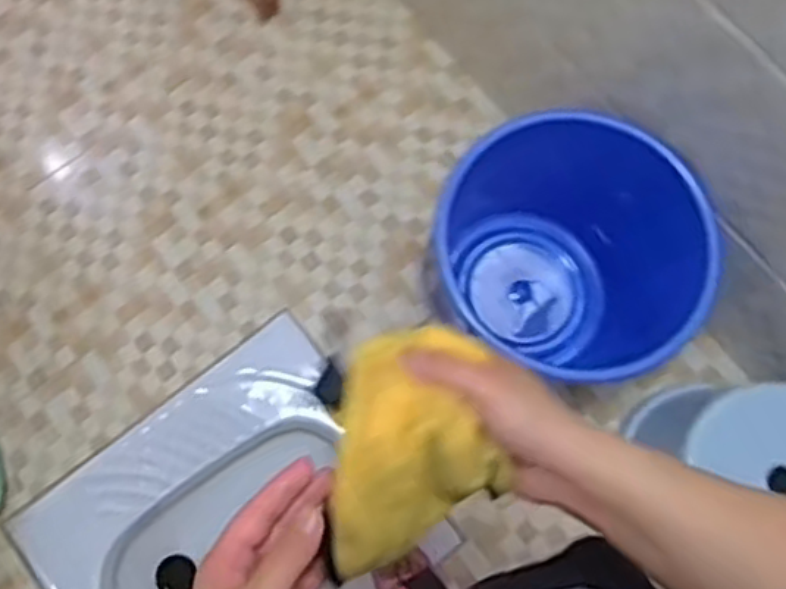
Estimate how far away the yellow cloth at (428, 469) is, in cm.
52.1
